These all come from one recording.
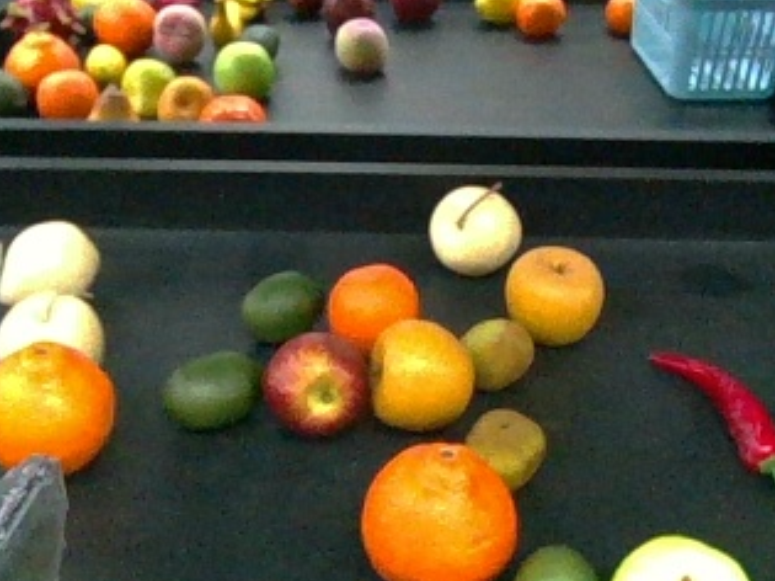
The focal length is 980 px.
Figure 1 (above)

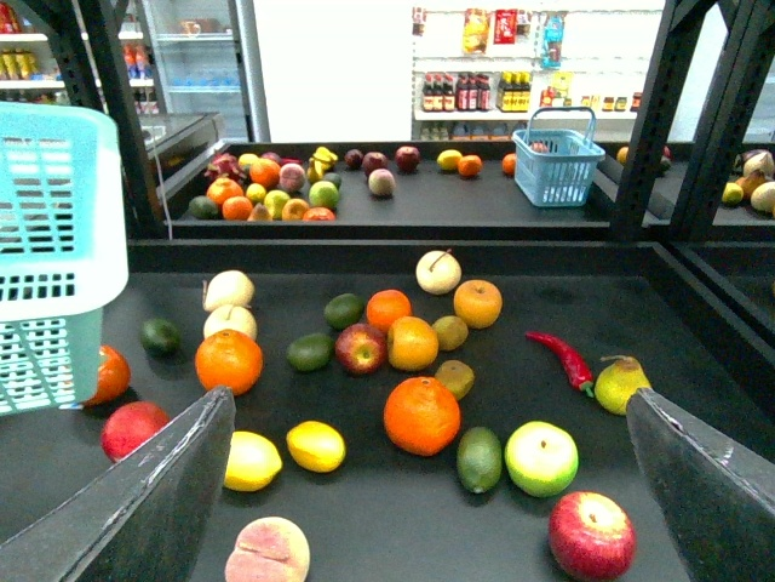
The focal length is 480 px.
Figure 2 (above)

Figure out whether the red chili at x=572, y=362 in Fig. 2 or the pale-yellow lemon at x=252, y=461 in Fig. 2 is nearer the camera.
the pale-yellow lemon
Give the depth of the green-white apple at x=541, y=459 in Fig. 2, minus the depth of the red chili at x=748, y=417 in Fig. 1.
-194 mm
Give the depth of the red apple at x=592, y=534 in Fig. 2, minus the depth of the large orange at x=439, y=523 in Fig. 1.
-136 mm
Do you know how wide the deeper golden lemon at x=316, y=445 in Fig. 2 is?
73 mm
